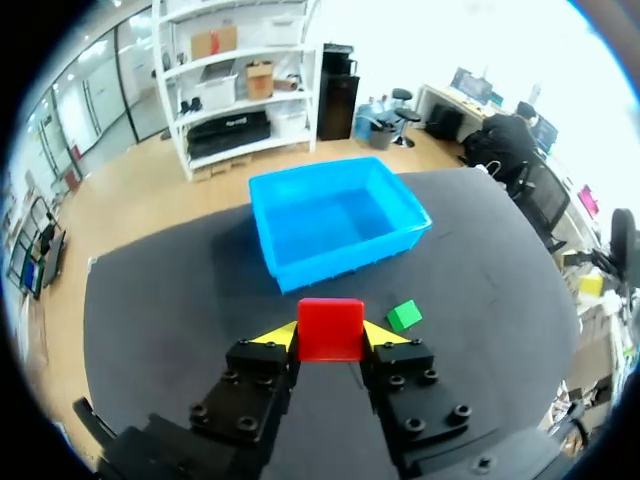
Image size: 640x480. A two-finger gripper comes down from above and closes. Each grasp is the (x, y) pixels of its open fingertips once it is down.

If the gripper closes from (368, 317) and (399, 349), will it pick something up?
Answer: No

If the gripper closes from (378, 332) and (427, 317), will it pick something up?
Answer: Yes

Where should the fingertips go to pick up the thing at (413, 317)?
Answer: [[375, 311], [425, 324]]

